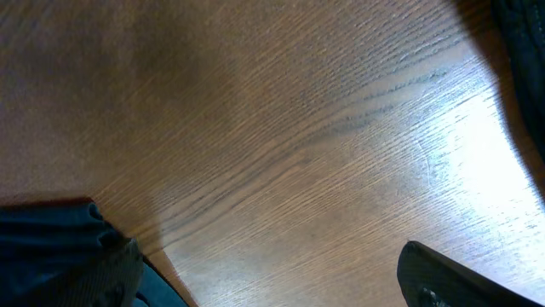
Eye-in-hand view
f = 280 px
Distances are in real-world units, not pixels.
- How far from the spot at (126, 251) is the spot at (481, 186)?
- 21.6 cm
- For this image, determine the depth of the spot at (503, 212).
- 19.4 cm
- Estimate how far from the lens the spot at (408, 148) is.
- 18.3 cm
